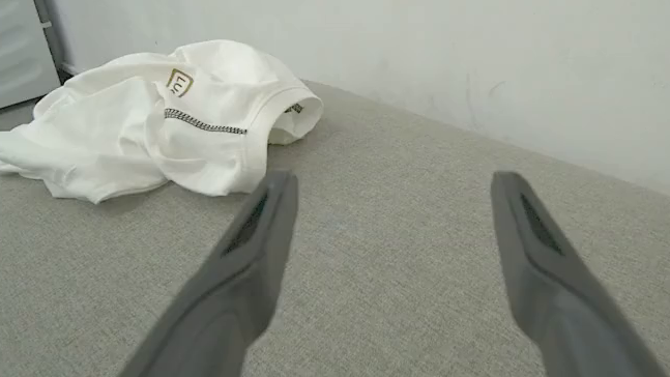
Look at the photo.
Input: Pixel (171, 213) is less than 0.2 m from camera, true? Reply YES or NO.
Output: NO
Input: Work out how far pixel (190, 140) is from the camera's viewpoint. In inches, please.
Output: about 14.9 in
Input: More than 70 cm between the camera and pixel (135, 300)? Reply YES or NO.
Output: NO
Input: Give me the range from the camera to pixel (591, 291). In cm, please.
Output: about 7.4 cm
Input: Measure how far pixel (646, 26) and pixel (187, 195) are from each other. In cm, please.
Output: about 42.1 cm
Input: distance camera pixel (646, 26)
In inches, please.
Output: about 16.7 in
